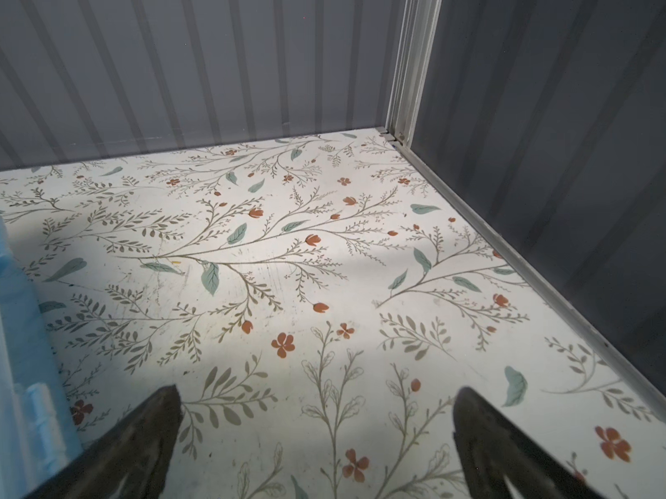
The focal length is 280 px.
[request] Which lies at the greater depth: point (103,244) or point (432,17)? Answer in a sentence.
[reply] The farther one is point (432,17).
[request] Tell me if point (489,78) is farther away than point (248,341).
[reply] Yep
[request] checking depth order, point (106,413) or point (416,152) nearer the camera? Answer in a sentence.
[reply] Pretty sure it's point (106,413).
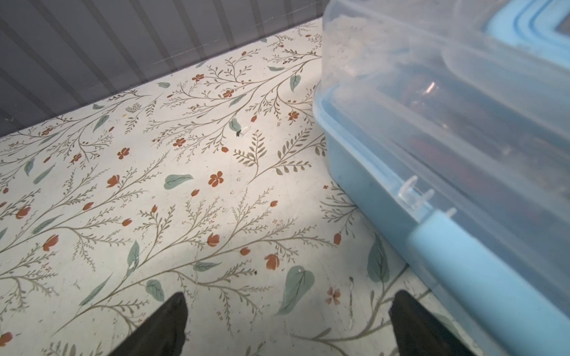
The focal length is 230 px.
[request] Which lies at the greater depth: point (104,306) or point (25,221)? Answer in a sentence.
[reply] The farther one is point (25,221).
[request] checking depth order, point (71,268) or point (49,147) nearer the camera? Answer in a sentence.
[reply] Pretty sure it's point (71,268).
